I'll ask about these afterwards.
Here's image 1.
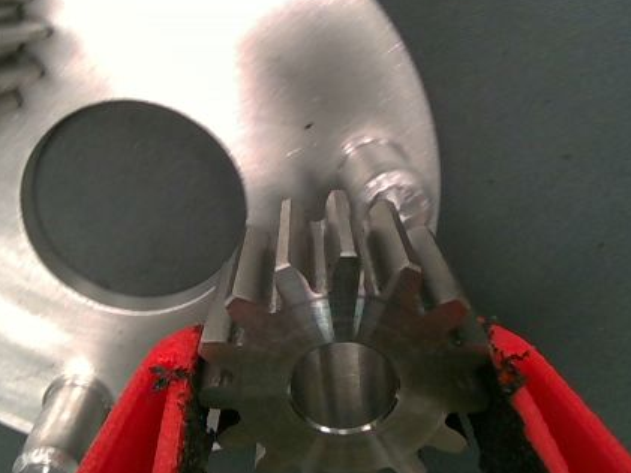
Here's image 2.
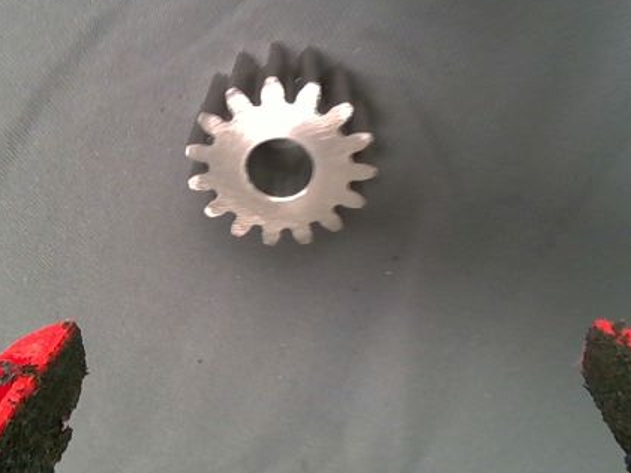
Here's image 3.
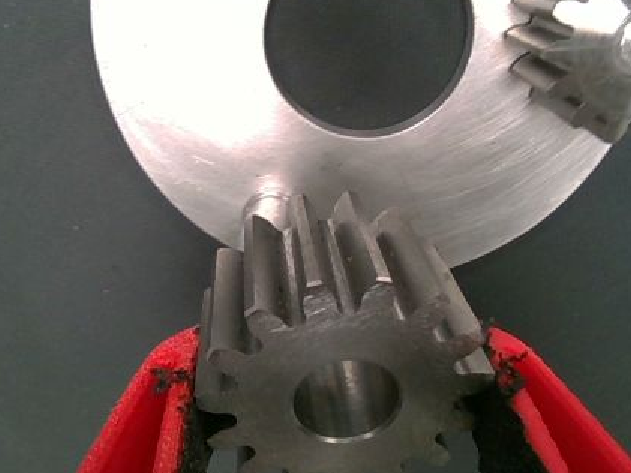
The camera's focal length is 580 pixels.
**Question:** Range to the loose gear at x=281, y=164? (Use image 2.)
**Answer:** 13.4 centimetres

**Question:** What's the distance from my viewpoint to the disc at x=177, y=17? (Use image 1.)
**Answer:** 11.1 centimetres

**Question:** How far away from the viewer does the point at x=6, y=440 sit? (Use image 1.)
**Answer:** 15.5 centimetres

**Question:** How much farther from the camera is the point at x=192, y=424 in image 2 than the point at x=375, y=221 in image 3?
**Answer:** 11.5 centimetres

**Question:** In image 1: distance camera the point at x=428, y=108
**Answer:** 12.3 centimetres

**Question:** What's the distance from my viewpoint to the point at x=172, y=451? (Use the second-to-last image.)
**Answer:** 22.0 centimetres

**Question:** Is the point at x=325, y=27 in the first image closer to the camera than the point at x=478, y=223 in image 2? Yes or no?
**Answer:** yes

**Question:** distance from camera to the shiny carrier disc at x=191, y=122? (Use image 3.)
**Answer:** 14.7 centimetres

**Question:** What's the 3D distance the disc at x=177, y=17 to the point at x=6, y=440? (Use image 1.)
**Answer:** 12.3 centimetres

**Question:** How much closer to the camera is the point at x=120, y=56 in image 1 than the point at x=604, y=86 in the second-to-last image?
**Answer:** 2.9 centimetres

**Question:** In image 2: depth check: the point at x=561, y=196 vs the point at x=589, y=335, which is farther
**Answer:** the point at x=561, y=196

